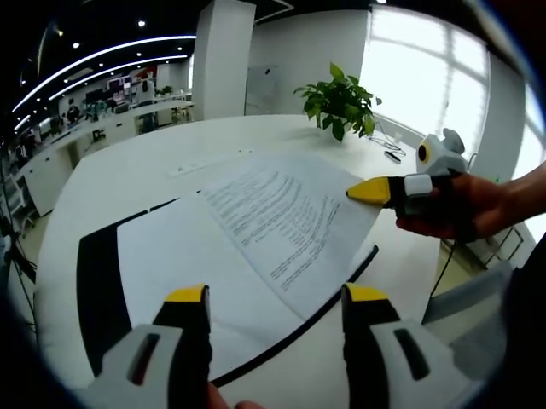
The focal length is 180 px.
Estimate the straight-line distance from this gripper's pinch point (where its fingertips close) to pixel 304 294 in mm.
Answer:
103

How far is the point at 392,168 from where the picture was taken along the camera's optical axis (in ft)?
2.12

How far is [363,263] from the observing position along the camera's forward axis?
25.3cm

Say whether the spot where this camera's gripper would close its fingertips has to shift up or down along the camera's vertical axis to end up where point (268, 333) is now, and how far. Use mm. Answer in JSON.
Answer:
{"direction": "down", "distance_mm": 80}

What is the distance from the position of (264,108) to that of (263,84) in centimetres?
48.8

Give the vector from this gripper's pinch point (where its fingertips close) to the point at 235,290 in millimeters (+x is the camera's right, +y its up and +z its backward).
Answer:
(-51, -45, -79)

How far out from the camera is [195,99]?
2.35 meters

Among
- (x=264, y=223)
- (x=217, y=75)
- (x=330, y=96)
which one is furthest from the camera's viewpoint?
(x=217, y=75)

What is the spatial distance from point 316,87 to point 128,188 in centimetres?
85.6

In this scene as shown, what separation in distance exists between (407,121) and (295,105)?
5.763 ft

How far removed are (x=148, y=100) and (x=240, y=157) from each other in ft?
14.01

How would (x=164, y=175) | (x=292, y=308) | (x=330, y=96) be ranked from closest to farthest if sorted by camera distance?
(x=292, y=308) < (x=164, y=175) < (x=330, y=96)

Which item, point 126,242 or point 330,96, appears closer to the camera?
point 126,242

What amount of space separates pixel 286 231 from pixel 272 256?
0.163 feet

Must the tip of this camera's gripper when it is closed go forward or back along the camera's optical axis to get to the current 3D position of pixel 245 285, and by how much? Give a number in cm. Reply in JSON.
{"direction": "forward", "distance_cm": 8.6}

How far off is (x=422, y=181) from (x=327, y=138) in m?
0.76

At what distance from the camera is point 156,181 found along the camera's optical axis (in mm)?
373

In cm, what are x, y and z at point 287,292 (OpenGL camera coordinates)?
(1.5, -10.7, -19.9)

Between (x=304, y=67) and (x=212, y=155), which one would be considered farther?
(x=304, y=67)

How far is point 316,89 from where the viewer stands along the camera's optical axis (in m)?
0.73

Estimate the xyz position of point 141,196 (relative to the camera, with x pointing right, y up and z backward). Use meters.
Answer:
(-0.301, 0.018, -0.322)

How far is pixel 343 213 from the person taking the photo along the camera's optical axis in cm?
19.8

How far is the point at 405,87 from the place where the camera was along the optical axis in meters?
1.41

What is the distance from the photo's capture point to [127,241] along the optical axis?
0.733ft

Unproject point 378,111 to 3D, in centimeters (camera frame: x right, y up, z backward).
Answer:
(135.9, 123.2, -185.1)

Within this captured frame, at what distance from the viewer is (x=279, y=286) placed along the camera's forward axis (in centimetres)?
20.5
